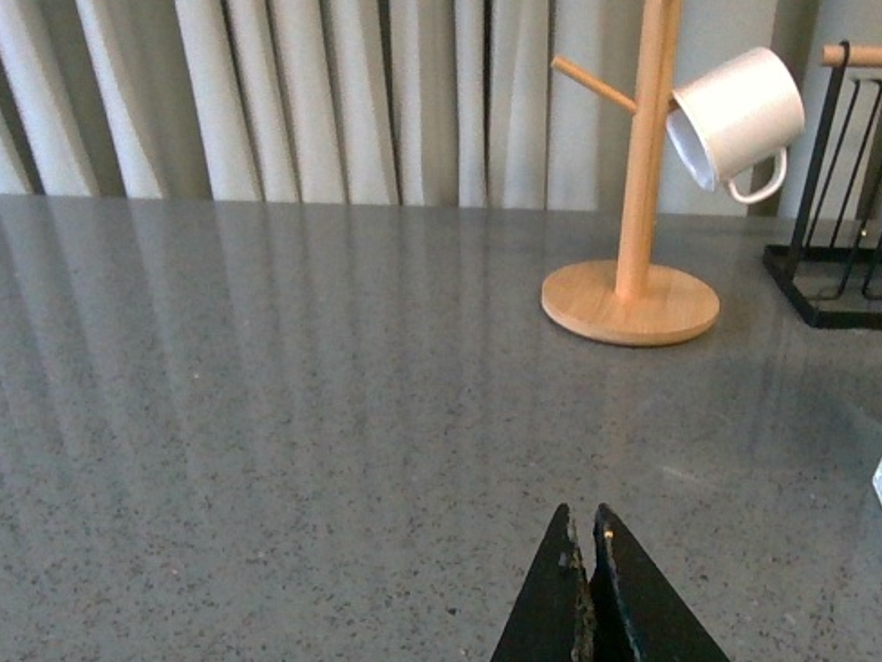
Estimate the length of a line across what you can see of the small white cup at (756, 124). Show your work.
True size ~ 8.8 cm
Endpoints: (683, 163), (801, 101)
Size in pixels = sqrt((801 - 683)**2 + (163 - 101)**2) = 133 px
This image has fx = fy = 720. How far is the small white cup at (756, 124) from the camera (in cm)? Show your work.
Depth = focal length * true size / size in pixels = 720 * 8.8 / 133 = 47.6 cm
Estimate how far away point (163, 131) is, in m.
0.716
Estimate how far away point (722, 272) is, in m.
0.603
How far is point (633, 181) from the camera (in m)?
0.472
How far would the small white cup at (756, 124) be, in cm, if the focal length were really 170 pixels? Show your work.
Depth = focal length * true size / size in pixels = 170 * 8.8 / 133 = 11.2 cm
